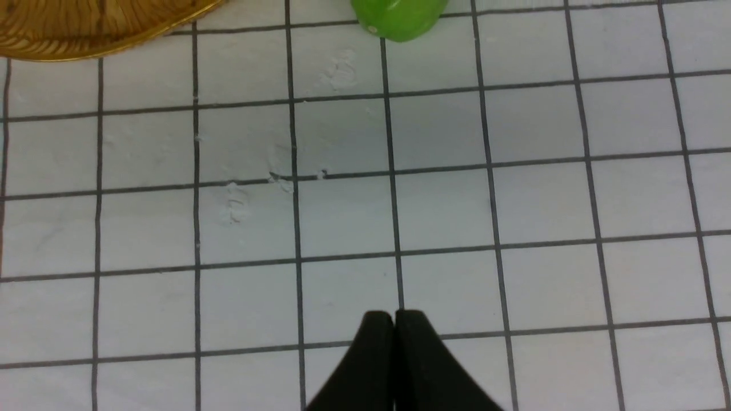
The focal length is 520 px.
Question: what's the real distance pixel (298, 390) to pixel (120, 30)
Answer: about 203 millimeters

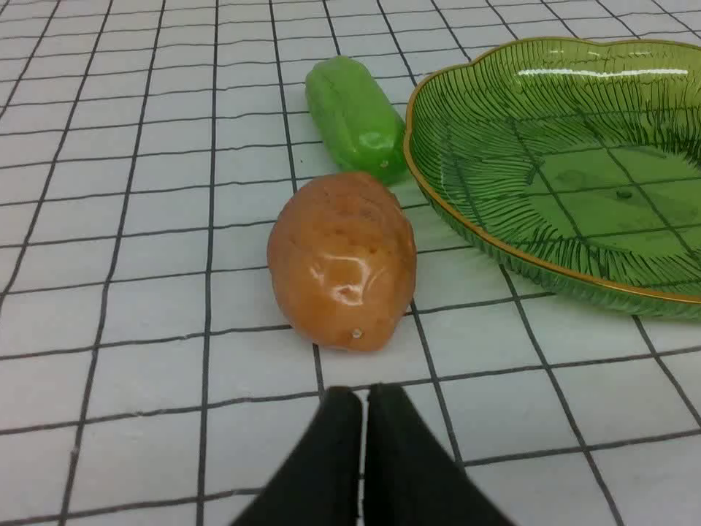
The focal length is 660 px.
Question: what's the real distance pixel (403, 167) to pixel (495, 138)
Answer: about 75 millimeters

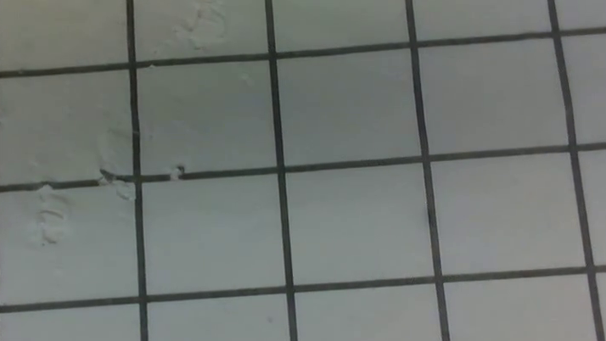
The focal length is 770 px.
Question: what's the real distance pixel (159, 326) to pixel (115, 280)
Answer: about 21 millimeters

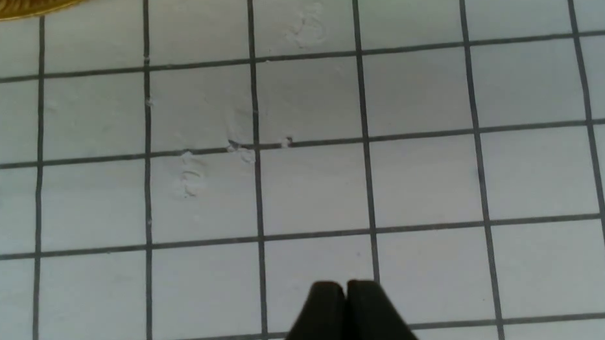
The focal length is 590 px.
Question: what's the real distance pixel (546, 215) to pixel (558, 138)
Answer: about 34 millimeters

